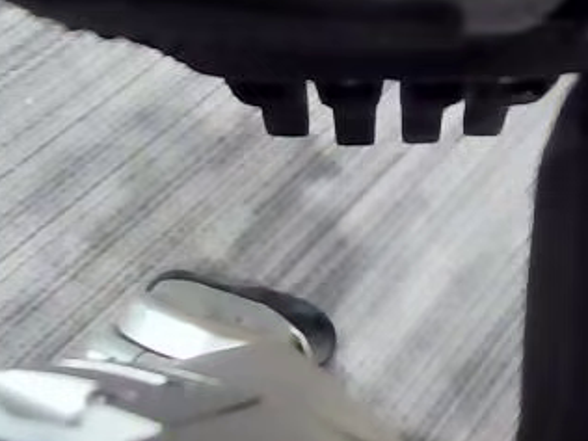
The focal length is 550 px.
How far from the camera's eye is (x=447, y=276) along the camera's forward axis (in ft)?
1.87

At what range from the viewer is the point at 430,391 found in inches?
21.37

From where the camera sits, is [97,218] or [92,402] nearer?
[92,402]

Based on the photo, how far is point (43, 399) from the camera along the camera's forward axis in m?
0.16

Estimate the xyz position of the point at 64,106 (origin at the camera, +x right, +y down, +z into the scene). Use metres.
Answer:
(-0.227, -0.116, 0.597)

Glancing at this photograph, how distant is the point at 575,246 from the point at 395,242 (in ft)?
1.71

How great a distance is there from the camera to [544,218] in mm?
63

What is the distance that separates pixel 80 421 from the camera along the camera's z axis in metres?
0.14

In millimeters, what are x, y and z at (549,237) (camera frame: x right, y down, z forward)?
(30, 2, 61)

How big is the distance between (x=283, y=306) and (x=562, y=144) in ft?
1.62

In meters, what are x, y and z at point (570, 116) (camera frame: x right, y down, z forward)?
(0.032, -0.012, 0.059)

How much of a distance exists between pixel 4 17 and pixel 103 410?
588mm

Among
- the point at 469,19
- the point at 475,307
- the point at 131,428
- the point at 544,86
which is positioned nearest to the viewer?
the point at 469,19

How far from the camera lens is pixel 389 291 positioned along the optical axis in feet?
1.85

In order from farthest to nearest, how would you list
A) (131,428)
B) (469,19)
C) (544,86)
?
1. (131,428)
2. (544,86)
3. (469,19)

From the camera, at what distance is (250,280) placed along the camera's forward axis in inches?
21.99

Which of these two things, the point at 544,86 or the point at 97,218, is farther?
the point at 97,218

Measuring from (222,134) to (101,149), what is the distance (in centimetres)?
11.6

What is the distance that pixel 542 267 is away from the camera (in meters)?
0.06

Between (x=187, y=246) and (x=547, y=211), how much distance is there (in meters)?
0.52

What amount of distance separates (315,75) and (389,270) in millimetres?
505

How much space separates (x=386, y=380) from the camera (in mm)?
543

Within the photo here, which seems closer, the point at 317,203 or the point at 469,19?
the point at 469,19
